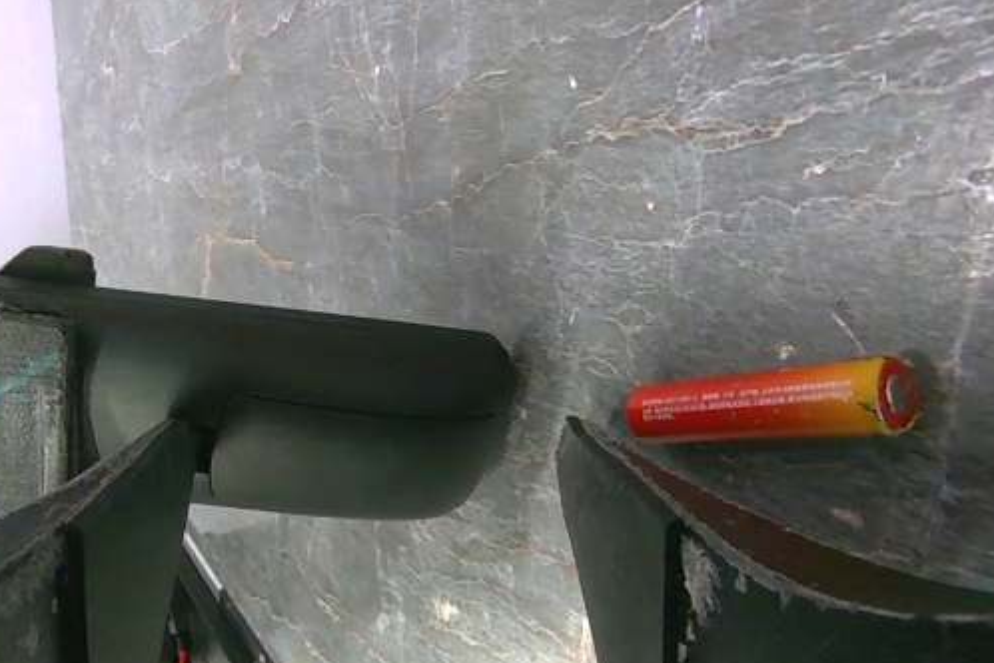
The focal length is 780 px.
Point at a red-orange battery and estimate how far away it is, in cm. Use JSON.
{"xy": [869, 396], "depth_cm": 10.1}
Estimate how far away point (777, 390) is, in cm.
11.3
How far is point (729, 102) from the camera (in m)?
0.121
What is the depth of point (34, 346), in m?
0.136
